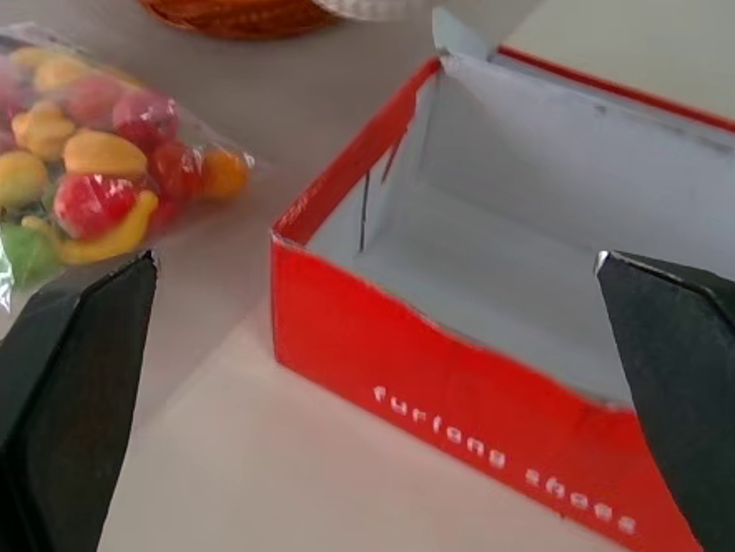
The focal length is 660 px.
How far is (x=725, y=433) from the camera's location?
0.075 meters

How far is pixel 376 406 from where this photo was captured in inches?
10.49

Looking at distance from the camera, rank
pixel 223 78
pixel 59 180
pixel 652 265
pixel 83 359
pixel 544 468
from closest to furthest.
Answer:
pixel 83 359 < pixel 652 265 < pixel 544 468 < pixel 59 180 < pixel 223 78

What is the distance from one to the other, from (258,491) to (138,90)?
0.704 ft

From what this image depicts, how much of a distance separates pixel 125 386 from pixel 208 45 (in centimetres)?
41.2

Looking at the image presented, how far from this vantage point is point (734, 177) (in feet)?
0.824

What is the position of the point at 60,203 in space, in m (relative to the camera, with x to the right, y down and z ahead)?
(-0.139, -0.033, 0.287)

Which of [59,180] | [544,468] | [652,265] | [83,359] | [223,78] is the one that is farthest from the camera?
[223,78]

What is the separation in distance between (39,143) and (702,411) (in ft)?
1.029

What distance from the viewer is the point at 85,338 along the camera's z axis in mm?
71

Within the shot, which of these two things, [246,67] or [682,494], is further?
[246,67]

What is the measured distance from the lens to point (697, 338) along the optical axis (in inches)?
3.16

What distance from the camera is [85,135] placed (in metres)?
0.304

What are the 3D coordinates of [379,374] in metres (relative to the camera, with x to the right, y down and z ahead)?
(0.004, 0.036, 0.246)

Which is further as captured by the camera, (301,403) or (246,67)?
(246,67)

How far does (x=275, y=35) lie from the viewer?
0.451 m

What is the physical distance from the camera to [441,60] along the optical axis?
0.270 metres

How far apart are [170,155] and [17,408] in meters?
0.277

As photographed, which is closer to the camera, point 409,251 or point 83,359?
point 83,359

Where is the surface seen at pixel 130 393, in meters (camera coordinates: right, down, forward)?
(-0.032, 0.016, 0.088)

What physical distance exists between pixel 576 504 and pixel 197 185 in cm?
22.3

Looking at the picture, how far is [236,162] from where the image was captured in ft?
1.115

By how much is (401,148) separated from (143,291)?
0.658ft
